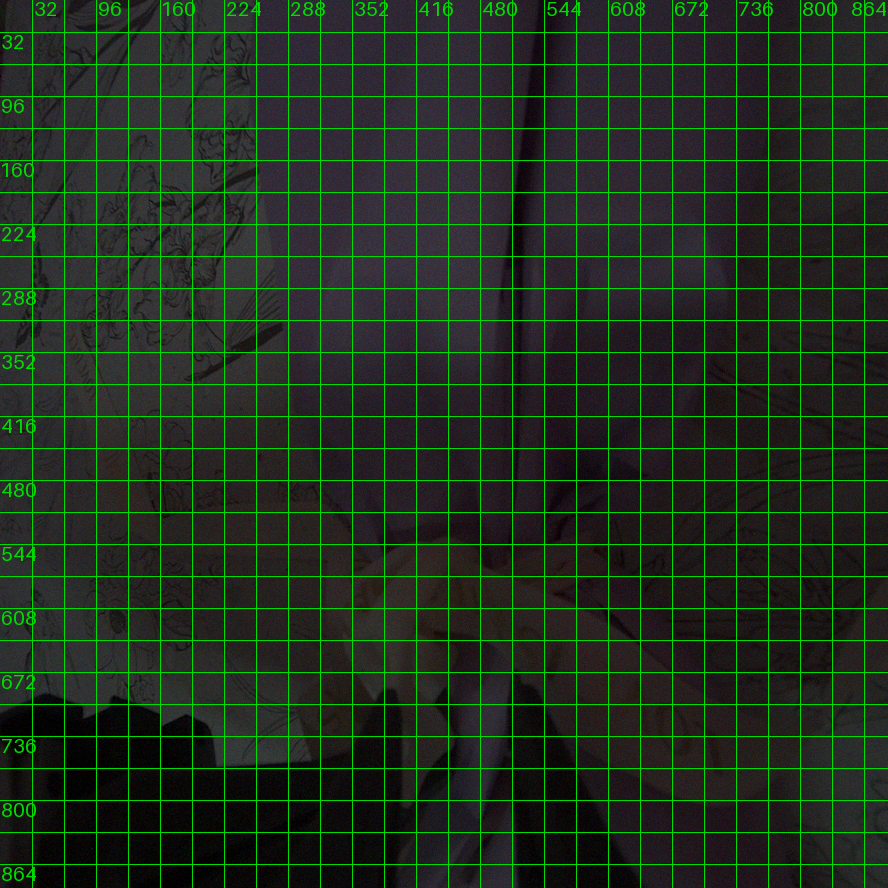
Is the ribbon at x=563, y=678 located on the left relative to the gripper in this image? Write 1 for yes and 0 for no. 0
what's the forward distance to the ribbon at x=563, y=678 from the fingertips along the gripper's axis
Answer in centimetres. 0.7 cm
